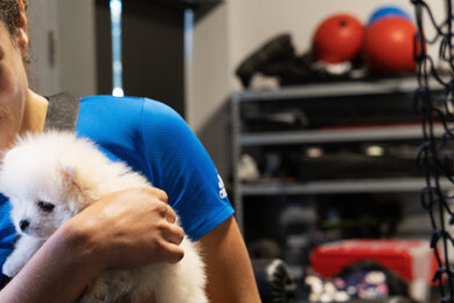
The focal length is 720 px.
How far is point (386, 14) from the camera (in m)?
5.35
